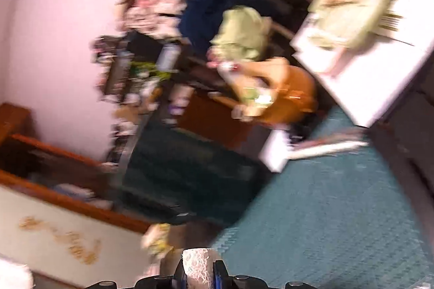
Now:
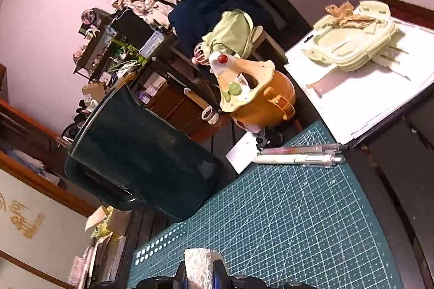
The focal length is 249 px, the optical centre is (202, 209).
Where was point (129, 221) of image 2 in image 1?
[185, 234]
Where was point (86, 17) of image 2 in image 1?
[99, 46]
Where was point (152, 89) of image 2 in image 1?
[179, 101]
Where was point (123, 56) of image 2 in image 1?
[143, 75]
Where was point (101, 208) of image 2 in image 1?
[157, 225]
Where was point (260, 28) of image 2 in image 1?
[267, 18]
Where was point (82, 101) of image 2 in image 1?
[116, 125]
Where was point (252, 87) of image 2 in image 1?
[268, 88]
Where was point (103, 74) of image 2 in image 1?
[128, 96]
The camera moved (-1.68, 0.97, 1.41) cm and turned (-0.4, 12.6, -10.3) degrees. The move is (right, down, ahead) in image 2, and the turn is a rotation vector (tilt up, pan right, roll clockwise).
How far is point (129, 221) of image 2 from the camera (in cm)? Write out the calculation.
Match in image 1: (185, 234)
Lens distortion: small
With the camera's turn undone = (185, 234) rotated by (0.4, -12.6, 10.3) degrees = (124, 225)
Parallax in x = 124 - 129 = -5 px, too small to triangulate
Depth ≈ 66.9 cm
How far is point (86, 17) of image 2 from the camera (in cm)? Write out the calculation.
Match in image 1: (99, 46)
Lens distortion: too large to triangulate
Depth ≈ 146.4 cm
